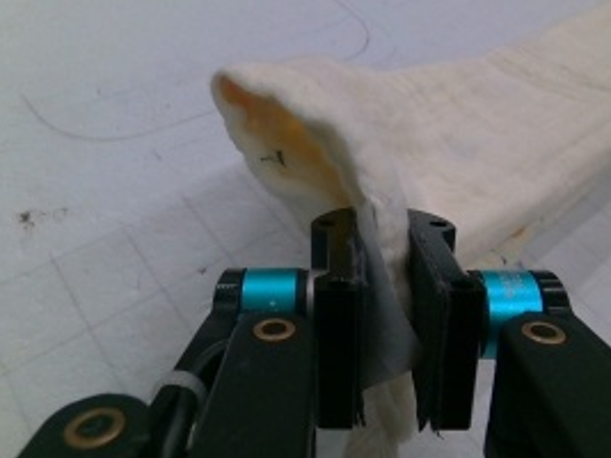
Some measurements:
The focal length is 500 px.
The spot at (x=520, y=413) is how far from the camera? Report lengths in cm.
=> 6.5 centimeters or so.
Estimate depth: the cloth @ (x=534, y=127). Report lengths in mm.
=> I'd estimate 171 millimeters.
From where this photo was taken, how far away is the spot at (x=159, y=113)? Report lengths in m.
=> Looks like 0.177 meters.
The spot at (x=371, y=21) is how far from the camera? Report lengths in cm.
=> I'd estimate 23.2 centimeters.
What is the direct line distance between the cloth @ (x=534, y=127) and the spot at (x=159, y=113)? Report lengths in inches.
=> Estimated: 5.2 inches.
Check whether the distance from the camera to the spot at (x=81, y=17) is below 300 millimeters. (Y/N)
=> Y
